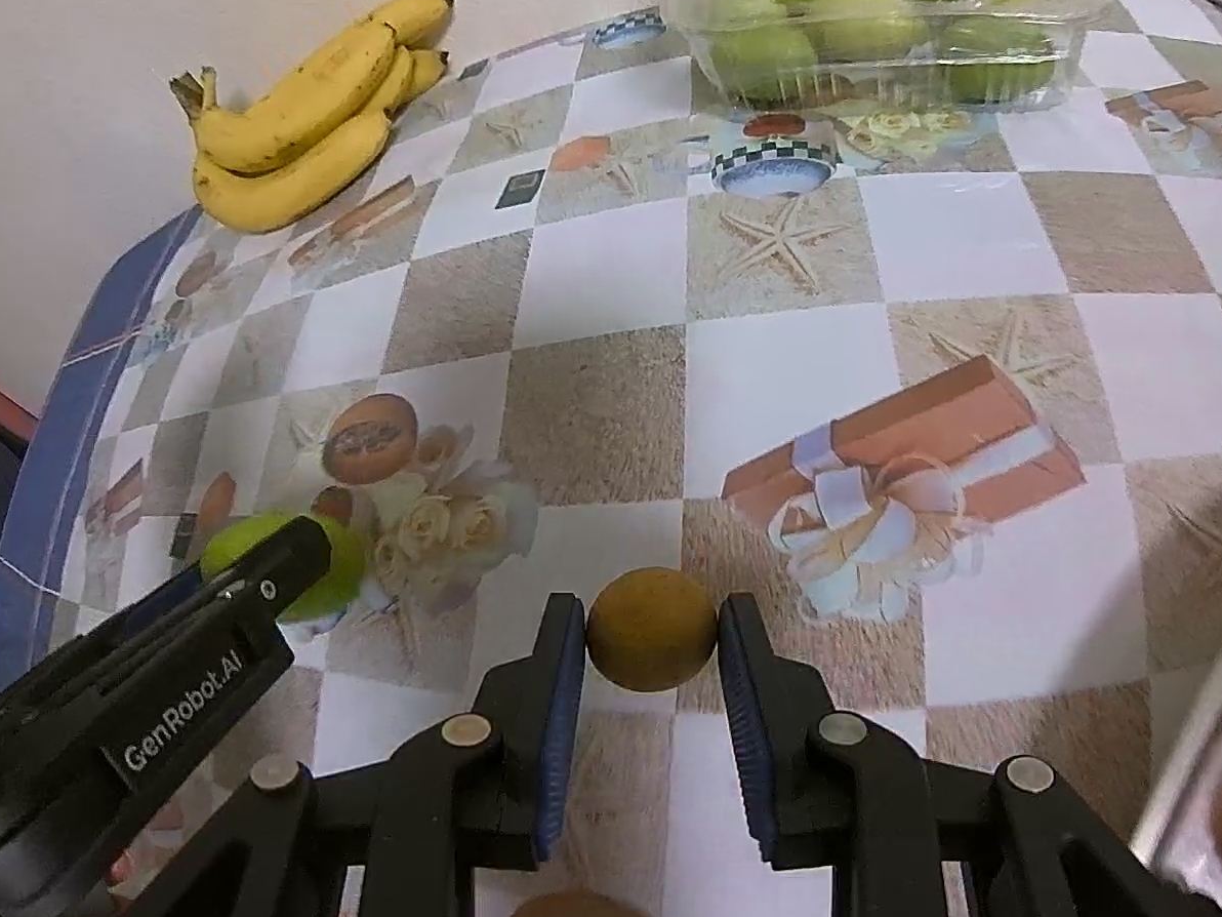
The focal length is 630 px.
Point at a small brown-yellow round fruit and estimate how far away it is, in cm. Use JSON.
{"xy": [652, 630], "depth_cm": 11.5}
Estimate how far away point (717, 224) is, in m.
0.223
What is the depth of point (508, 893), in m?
0.149
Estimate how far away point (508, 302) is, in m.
0.241
